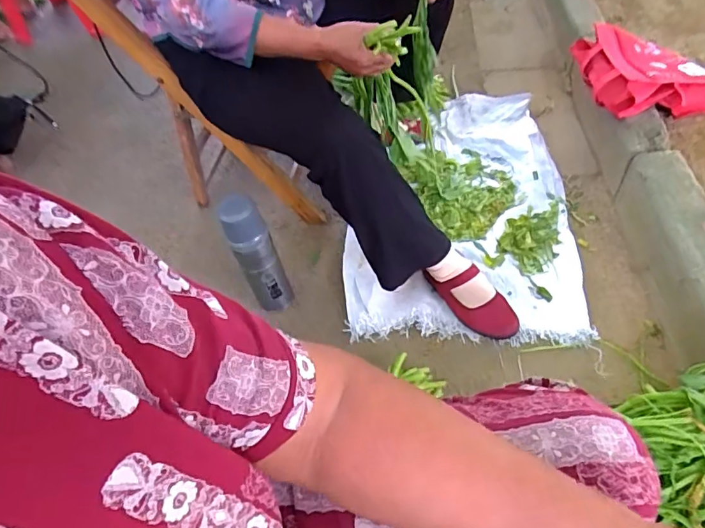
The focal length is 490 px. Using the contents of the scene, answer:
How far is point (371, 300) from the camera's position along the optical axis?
0.993 metres

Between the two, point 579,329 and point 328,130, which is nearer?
point 328,130

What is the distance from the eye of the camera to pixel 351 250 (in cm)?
111.5

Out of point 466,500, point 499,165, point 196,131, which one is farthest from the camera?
point 499,165

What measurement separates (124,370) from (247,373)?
0.069 metres

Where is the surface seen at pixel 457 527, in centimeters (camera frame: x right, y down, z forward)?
(6.4, 15.9, 29.8)

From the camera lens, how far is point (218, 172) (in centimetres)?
136.0

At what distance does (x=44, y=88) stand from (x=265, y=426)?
156.7 cm

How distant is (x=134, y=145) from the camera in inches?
63.76

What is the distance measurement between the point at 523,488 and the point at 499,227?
86.5 cm

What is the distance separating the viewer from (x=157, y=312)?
22.8cm

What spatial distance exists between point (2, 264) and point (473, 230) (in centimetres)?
100.2

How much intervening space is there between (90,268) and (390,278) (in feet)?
2.405

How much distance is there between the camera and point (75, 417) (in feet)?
0.654

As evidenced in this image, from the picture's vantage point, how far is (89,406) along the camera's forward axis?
0.201 meters

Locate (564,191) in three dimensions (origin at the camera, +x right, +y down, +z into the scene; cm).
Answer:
(50.8, -17.4, 114.2)

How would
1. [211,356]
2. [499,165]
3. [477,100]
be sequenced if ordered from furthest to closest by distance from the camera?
[477,100] → [499,165] → [211,356]

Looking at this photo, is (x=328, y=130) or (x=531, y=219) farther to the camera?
(x=531, y=219)

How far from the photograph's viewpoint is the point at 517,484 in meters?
0.288

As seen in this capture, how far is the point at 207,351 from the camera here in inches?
9.91

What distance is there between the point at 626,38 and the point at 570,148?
33.3 cm

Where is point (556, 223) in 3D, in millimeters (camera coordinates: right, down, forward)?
(464, -94, 1092)

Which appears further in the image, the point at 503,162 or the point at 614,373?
the point at 503,162
